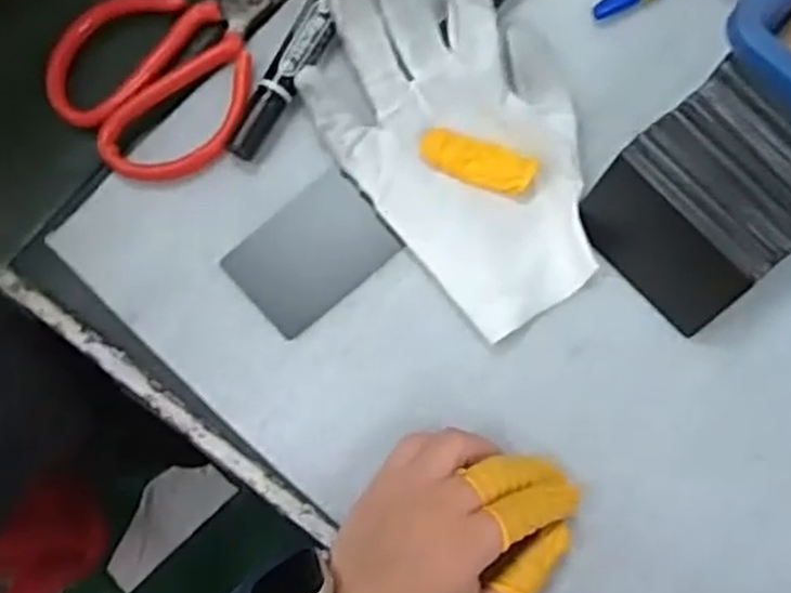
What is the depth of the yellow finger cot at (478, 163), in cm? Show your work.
Endpoints: (419, 143), (536, 181)
Real size ≈ 6.1 cm
Size in pixels = √((536 − 419)² + (181 − 143)²) = 123 px
Focal length ≈ 840 px
Depth = focal length × real size / size in pixels = 840 × 6.1 / 123 = 41.7 cm
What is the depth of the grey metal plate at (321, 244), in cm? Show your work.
Endpoints: (252, 302), (369, 205)
Real size ≈ 7.6 cm
Size in pixels = √((369 − 252)² + (302 − 205)²) = 152 px
Depth = focal length × real size / size in pixels = 840 × 7.6 / 152 = 42.0 cm
